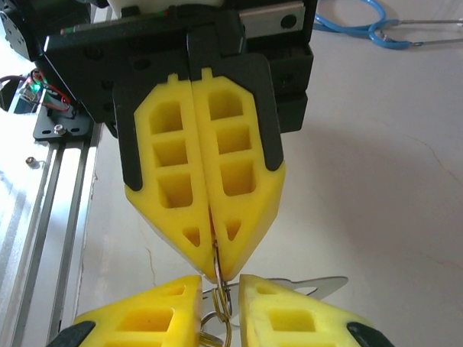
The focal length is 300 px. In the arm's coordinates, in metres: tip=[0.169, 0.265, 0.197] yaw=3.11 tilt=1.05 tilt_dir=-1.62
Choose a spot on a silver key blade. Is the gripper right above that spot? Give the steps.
Silver key blade: at (310, 284)
Spot straight below the gripper: (221, 289)
Error right in the picture: about 0.090 m
Error up in the picture: about 0.052 m
Picture right, in the arm's axes = (cos(yaw), sin(yaw)) = (cos(3.11), sin(3.11)) = (-1.000, 0.032)
Picture up, in the arm's axes = (-sin(yaw), cos(yaw)) = (-0.032, -1.000)
Move = error right * picture right + error up * picture up = 0.090 * (-1.000, 0.032) + 0.052 * (-0.032, -1.000) = (-0.092, -0.049) m
New position = tip + move = (0.169, 0.265) + (-0.092, -0.049) = (0.077, 0.216) m
Length of the move = sqrt((-0.092)^2 + (-0.049)^2) = 0.104 m
Lined up (within 0.02 m)? 0.104 >= 0.02, so no
